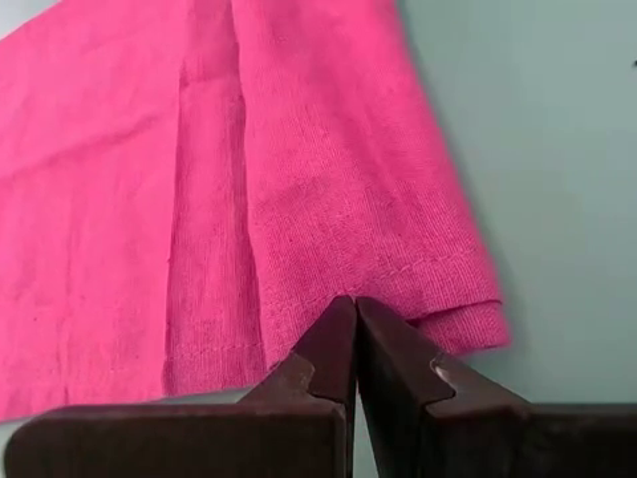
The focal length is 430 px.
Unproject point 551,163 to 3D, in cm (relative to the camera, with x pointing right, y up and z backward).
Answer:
(7.1, 2.3, -13.1)

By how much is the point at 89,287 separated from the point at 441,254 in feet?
0.468

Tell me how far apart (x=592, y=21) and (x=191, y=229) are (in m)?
0.158

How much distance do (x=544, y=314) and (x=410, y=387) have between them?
7.3 cm

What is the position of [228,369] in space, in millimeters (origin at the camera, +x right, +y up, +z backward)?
(-30, -43, -142)

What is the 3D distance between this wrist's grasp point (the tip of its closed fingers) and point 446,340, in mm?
28

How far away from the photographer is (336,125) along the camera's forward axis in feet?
0.489

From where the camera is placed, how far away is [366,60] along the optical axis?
158 millimetres

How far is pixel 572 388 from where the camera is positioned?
0.109 m

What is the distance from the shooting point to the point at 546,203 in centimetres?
12.8

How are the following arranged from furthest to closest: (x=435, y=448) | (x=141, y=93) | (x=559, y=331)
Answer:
(x=141, y=93) > (x=559, y=331) > (x=435, y=448)

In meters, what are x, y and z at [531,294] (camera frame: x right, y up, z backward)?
(0.060, -0.016, -0.121)

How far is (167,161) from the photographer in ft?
0.594

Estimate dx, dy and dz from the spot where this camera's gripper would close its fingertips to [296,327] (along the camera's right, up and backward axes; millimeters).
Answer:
(-15, -6, -19)

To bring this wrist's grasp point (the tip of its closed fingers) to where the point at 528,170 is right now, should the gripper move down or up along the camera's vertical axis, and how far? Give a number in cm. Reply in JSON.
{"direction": "up", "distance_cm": 4.1}

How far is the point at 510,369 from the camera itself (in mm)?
115

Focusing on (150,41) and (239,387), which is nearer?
(239,387)

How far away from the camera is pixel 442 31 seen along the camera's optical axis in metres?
0.160

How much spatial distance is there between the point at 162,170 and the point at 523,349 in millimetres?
149

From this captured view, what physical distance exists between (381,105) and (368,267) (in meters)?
0.059

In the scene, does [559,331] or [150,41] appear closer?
[559,331]

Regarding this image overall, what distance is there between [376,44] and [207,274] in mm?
105

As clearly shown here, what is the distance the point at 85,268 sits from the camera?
0.599 ft

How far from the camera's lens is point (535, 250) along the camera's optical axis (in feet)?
0.409

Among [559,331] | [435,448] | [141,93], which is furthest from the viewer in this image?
[141,93]

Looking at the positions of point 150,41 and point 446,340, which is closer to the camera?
point 446,340

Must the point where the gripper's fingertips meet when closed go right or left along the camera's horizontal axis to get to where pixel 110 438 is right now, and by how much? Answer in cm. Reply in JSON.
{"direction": "left", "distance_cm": 2.6}
